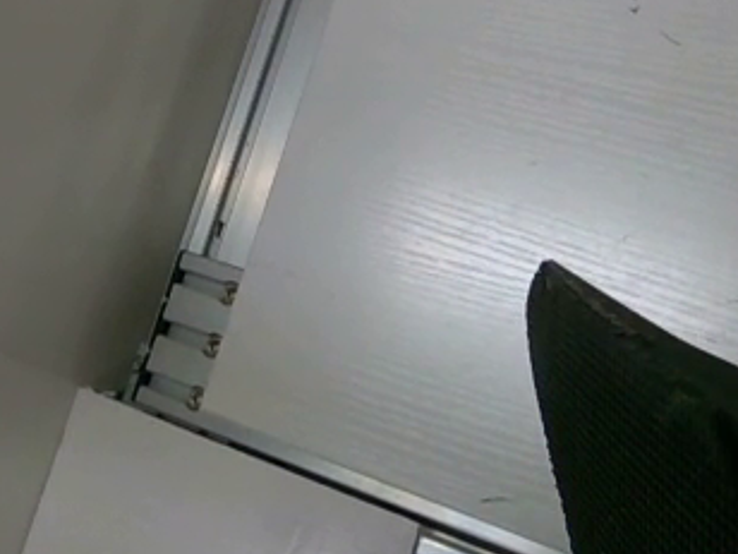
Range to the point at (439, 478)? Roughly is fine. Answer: Around 46 centimeters
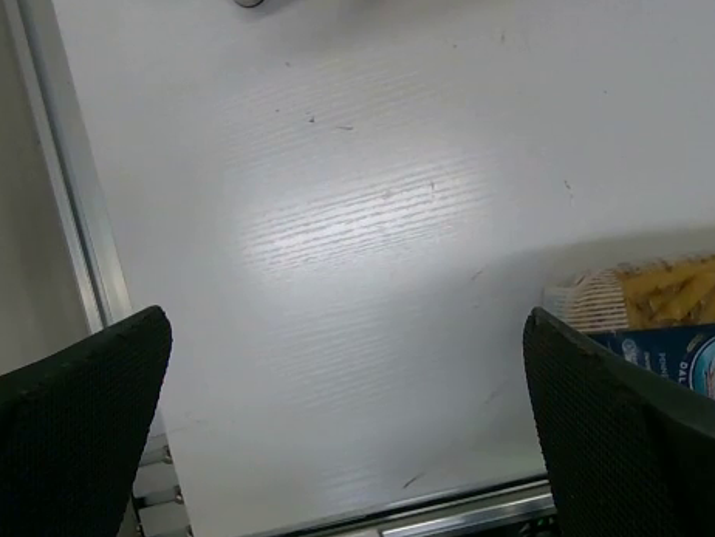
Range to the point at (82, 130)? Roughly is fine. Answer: Around 43 centimeters
